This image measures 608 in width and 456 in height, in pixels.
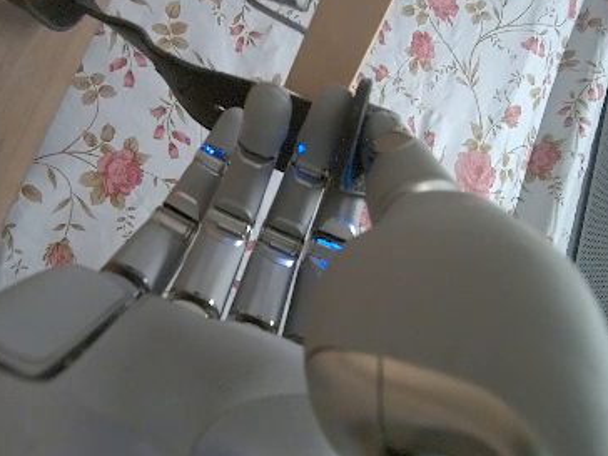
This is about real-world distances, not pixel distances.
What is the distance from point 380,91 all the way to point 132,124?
1.263ft

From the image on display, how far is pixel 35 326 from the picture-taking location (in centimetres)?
5.7

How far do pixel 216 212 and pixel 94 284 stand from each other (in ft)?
0.18

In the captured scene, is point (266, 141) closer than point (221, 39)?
Yes

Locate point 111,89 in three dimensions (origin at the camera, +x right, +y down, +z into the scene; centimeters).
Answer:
(-25.9, -17.1, 47.5)

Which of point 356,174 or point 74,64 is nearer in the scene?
point 356,174

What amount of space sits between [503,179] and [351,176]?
654 mm

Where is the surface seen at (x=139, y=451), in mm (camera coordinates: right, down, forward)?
(-23, 29, 50)

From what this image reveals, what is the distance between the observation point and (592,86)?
0.76 m

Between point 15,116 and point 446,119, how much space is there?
0.61 m

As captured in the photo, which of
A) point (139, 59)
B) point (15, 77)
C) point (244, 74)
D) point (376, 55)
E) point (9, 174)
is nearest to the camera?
point (15, 77)

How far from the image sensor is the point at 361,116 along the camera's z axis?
0.13 m

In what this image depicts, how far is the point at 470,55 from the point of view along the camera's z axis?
684mm

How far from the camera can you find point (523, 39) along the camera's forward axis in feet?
2.38

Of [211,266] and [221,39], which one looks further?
[221,39]

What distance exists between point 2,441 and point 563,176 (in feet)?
2.80

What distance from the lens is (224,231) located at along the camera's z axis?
11.8 centimetres

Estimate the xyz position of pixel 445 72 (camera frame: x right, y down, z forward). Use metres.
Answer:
(0.235, -0.242, 0.664)

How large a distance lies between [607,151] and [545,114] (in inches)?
42.13

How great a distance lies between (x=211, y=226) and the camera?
118 mm

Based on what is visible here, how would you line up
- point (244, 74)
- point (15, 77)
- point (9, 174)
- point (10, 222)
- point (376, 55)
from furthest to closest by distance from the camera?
point (376, 55) > point (244, 74) > point (10, 222) > point (9, 174) > point (15, 77)

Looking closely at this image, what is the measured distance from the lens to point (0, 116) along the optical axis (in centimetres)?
32.2

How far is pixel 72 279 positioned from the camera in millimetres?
69
